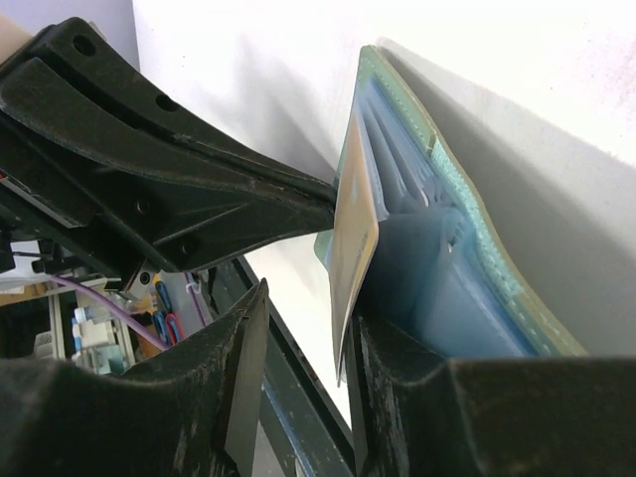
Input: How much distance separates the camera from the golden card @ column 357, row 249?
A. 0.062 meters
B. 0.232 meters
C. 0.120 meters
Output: C. 0.120 meters
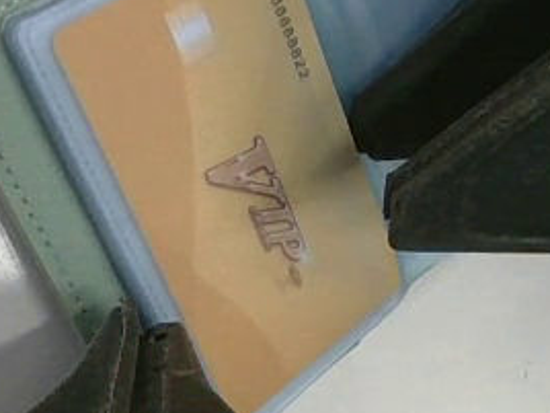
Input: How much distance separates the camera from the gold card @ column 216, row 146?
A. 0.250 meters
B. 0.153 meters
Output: B. 0.153 meters
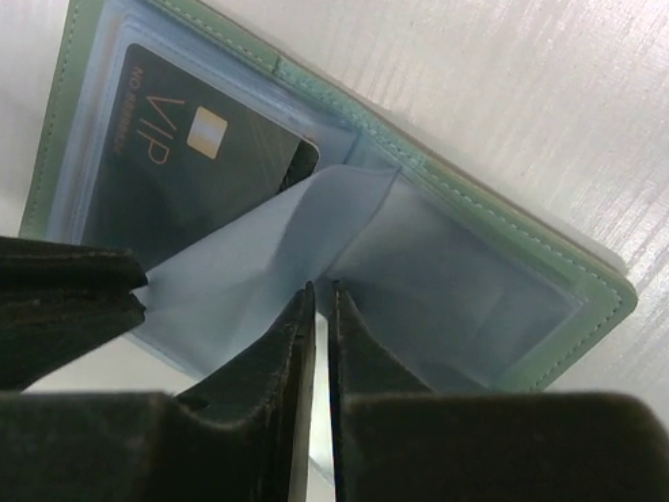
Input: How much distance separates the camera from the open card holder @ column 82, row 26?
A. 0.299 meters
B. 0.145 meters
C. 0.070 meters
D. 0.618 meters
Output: B. 0.145 meters
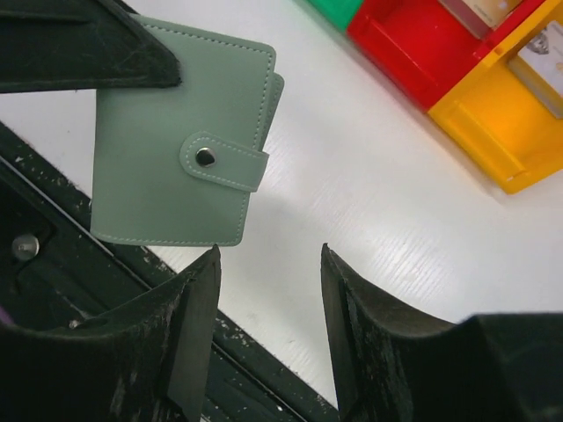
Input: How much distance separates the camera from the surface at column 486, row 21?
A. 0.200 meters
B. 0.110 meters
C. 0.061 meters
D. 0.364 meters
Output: D. 0.364 meters
